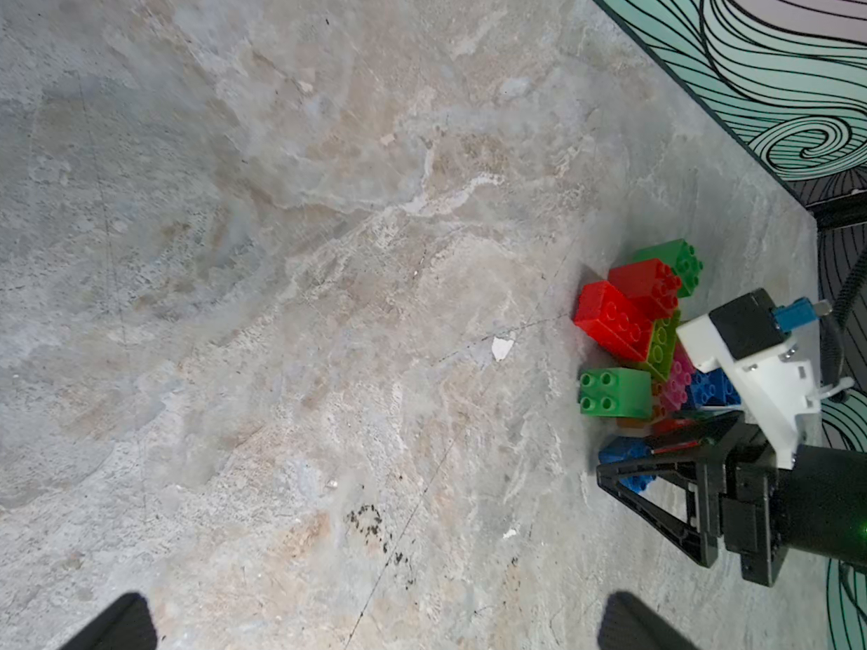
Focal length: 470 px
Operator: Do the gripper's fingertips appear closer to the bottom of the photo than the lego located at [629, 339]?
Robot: Yes.
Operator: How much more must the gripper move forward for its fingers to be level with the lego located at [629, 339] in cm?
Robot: 25.8 cm or so.
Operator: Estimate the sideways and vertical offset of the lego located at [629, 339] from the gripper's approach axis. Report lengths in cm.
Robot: The gripper should go 19.3 cm right and 7.5 cm down.
